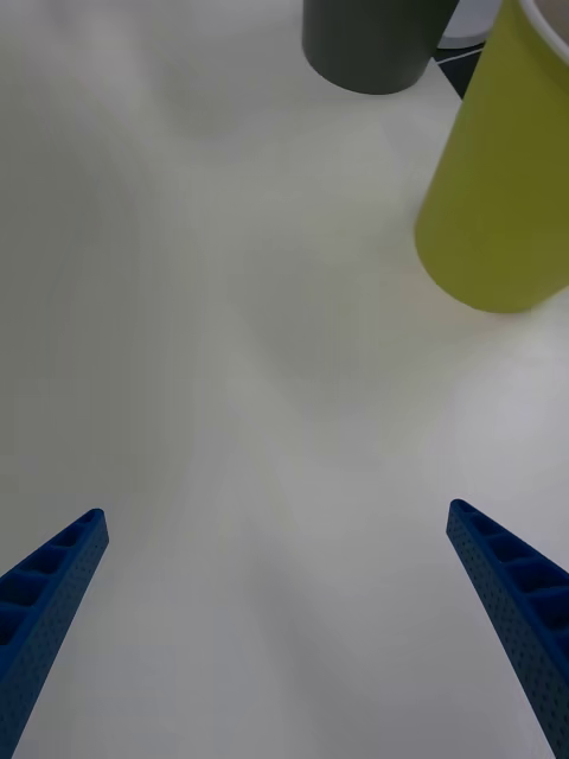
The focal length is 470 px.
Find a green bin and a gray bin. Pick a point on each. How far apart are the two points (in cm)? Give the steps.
Green bin: at (498, 201), depth ≈ 33.8 cm
Gray bin: at (371, 49), depth ≈ 49.1 cm
Gap across the image ≈ 23.1 cm
Depth gap = 49.1 − 33.8 = 15.3 cm
Distance = √(gap across the image² + depth gap²) = √(23.1² + 15.3²) = 27.7 cm
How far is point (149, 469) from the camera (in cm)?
36.3
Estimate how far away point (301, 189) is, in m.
0.486
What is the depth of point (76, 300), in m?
0.405
